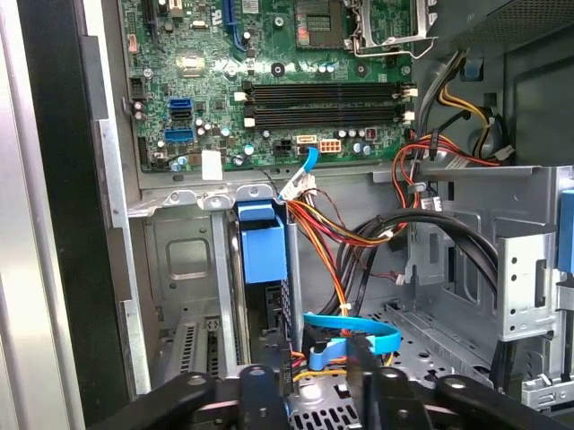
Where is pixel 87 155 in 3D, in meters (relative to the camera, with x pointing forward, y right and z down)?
(0.139, -0.079, -0.025)

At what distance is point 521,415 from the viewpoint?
3.48 inches

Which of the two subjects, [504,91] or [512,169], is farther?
[504,91]

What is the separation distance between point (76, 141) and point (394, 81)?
278 mm

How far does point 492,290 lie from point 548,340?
0.040 meters

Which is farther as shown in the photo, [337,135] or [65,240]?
[337,135]

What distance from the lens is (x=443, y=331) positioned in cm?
30.8

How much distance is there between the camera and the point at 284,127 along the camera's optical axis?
30.5 cm

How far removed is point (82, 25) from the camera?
137mm

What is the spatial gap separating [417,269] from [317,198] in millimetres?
109

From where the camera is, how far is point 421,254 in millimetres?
304

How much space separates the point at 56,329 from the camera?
0.307 m

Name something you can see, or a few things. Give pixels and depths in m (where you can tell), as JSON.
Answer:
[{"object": "flat blue cable", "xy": [354, 325]}, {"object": "disk", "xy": [266, 255], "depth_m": 0.175}]

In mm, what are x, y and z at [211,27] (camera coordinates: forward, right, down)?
(289, -62, -158)

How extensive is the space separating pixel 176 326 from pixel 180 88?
0.208 meters

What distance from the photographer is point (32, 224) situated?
0.294m

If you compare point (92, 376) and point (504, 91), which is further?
point (504, 91)

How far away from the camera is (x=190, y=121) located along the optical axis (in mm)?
294
